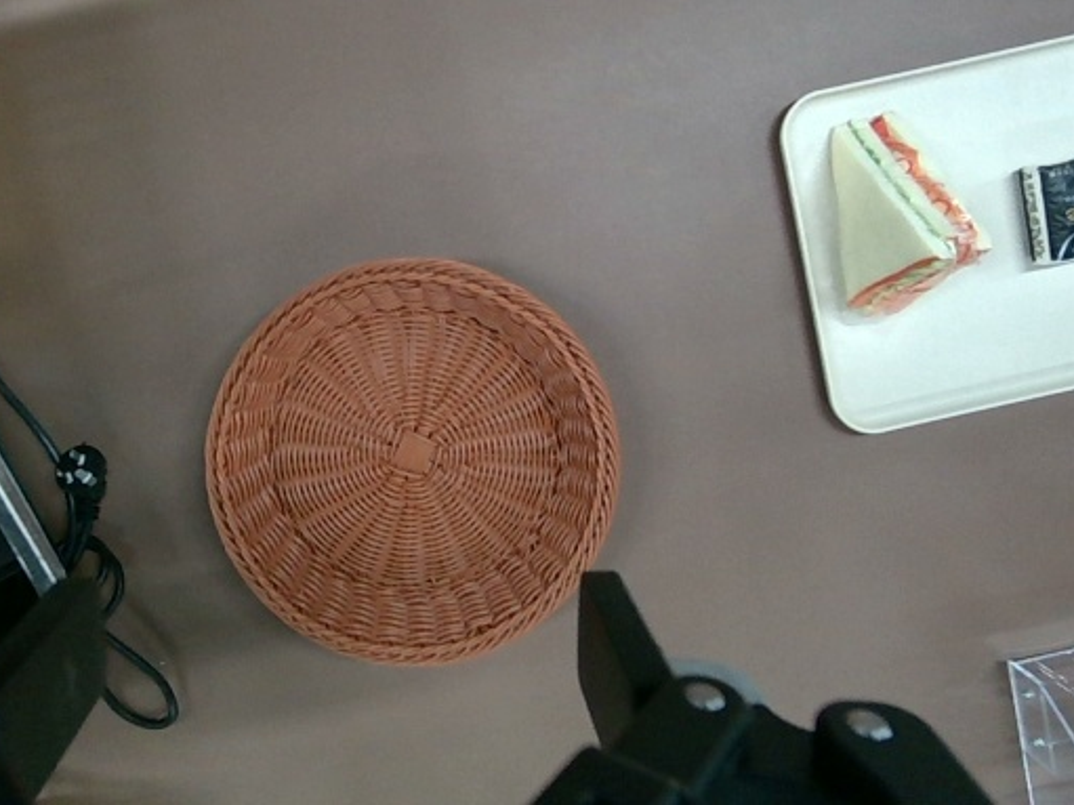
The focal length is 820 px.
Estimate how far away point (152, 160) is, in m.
0.614
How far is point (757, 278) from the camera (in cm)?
62.5
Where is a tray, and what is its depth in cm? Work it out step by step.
Position in the image: (969, 366)
Endpoints: (939, 66), (1012, 402)
Size in the image = √((1012 − 939)² + (402 − 66)²) = 344 px
Actual size ≈ 26.6 cm
Distance from the camera = focal length × actual size ÷ size in the image = 820 × 26.6 ÷ 344 = 63.4 cm
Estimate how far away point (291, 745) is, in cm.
64.1
